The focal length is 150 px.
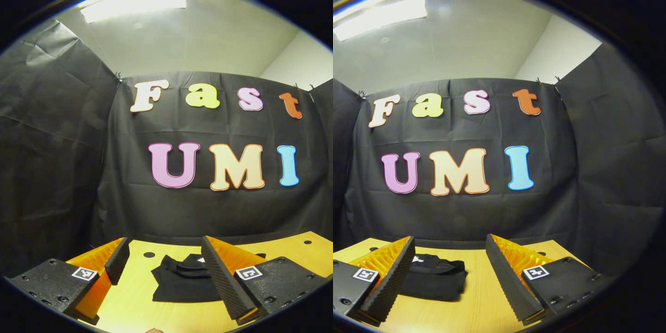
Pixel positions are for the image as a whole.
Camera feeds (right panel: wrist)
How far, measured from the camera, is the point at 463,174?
87.2 cm

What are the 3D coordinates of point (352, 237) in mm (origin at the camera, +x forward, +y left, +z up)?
(624, 1059, -624)

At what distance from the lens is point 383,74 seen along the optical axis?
1.392m

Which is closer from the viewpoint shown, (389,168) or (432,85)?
(389,168)

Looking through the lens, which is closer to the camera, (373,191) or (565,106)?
(373,191)

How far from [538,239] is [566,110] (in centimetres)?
112.3

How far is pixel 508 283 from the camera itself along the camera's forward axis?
68 mm

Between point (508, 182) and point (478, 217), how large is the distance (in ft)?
0.939

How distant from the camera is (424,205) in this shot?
2.657ft

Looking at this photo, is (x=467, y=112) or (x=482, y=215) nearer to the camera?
(x=482, y=215)

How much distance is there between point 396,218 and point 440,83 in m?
1.252

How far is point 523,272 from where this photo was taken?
0.066 m

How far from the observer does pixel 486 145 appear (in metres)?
0.939

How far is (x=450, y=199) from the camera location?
33.02 inches

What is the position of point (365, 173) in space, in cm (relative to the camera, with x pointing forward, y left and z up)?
(77.2, 93.2, -3.5)

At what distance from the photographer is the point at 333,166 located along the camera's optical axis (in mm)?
580

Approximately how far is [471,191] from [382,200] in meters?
0.605
